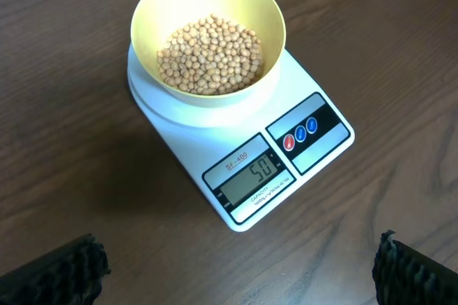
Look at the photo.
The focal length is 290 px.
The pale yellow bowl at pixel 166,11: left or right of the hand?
left

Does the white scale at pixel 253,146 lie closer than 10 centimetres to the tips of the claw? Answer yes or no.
No.

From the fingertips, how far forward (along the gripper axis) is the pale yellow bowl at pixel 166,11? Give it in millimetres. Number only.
203

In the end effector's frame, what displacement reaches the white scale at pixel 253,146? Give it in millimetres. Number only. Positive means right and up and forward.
(10, -37, 168)

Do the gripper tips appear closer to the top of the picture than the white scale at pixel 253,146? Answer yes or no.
No.

